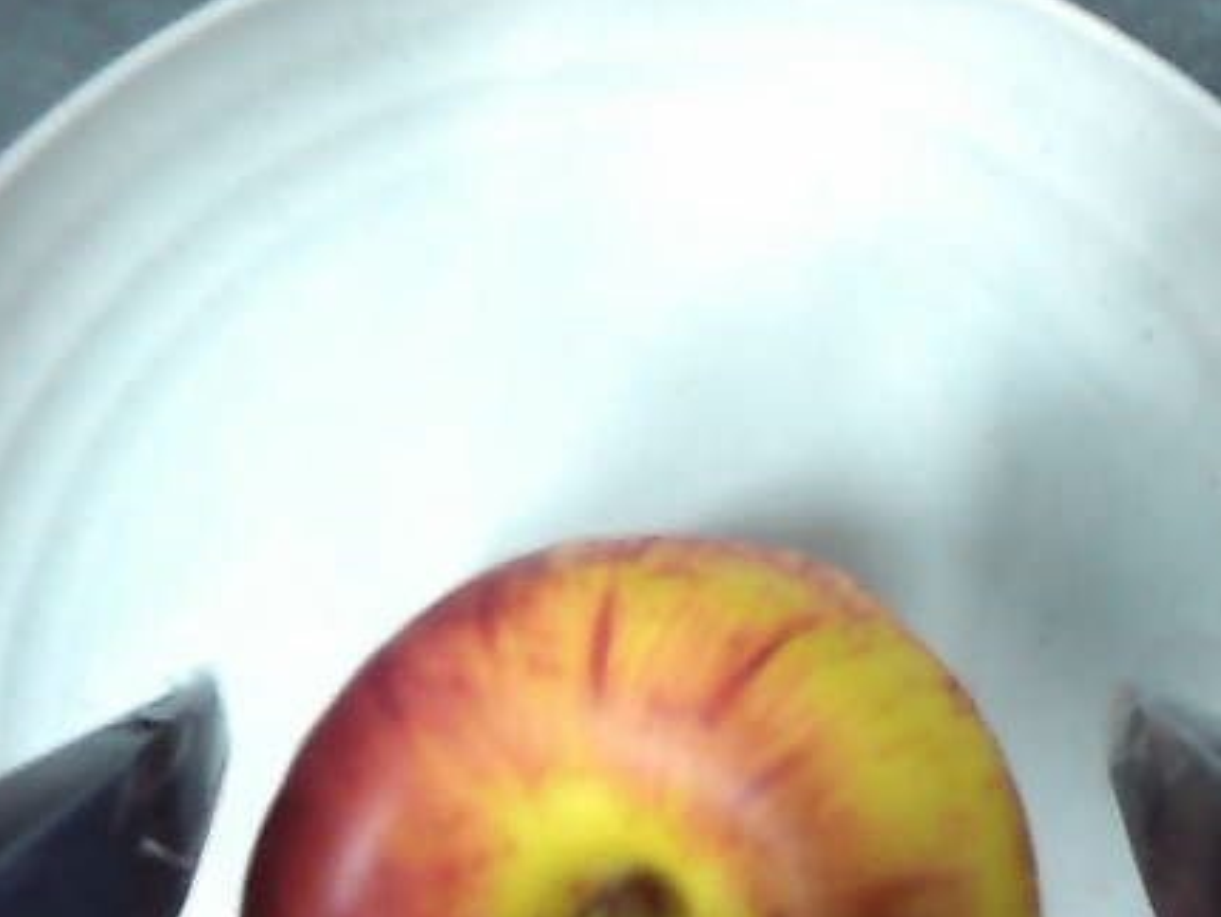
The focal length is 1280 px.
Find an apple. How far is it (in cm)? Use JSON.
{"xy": [648, 796], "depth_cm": 9.5}
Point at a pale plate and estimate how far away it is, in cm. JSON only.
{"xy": [504, 231], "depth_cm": 17.3}
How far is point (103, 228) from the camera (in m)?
0.166
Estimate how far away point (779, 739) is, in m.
0.095
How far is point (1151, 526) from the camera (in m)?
0.163
